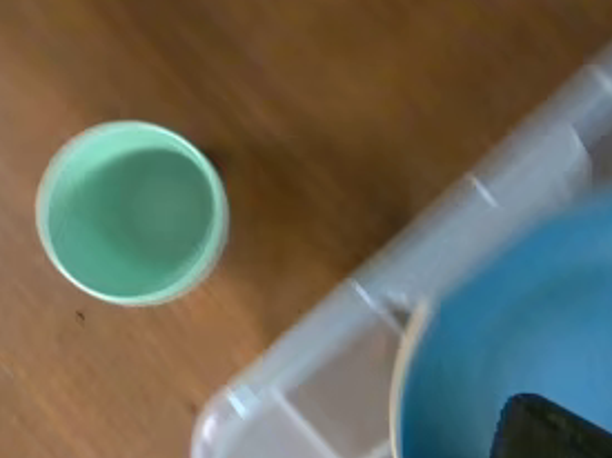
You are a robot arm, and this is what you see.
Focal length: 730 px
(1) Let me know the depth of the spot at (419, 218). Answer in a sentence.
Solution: That's 38.2 centimeters.
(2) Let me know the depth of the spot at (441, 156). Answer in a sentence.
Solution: That's 38.0 centimeters.
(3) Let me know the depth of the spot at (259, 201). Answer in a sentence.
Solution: That's 37.9 centimeters.
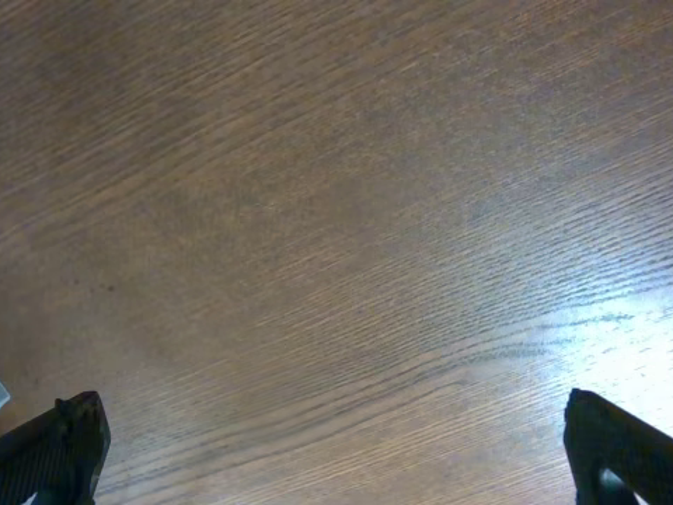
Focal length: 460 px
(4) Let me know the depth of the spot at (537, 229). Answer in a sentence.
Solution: That's 23.6 centimeters.
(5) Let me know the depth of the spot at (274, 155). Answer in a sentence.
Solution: That's 22.9 centimeters.
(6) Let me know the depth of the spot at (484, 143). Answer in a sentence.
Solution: That's 22.6 centimeters.
